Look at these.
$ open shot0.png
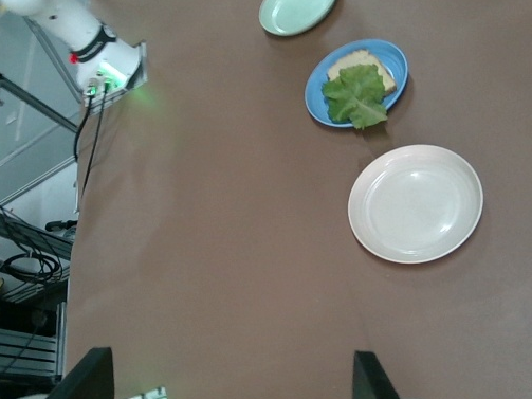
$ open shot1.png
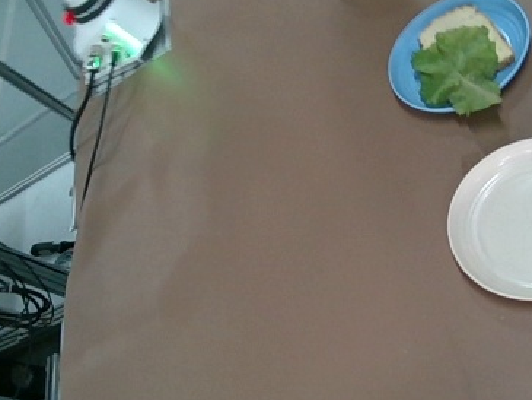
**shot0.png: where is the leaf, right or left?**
right

